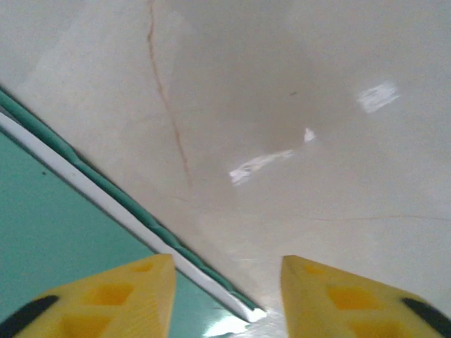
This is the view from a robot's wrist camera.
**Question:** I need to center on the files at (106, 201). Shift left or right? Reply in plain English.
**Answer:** The files at (106, 201)? left.

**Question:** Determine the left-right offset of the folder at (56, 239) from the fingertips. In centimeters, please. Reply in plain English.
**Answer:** Roughly 9.2 cm left.

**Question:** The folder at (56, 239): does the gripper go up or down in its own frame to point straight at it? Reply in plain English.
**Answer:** Shift down.

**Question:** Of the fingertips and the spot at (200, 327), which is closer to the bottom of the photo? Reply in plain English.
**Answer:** The spot at (200, 327) is nearer the bottom of the photo than the fingertips.

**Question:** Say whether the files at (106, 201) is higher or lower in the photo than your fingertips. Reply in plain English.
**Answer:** In the photo, the files at (106, 201) appears higher than the fingertips.

